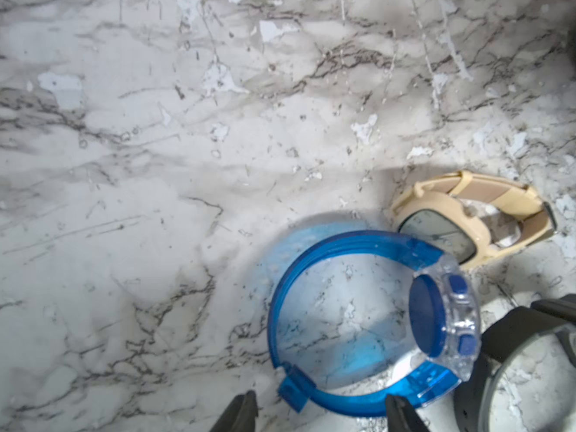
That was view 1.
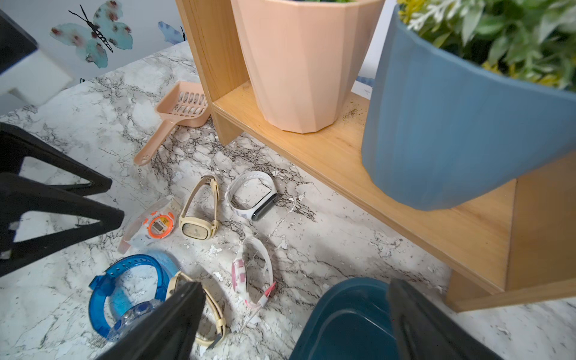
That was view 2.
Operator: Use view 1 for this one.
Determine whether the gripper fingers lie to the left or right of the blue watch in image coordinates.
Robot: left
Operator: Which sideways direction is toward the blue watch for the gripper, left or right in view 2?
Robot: left
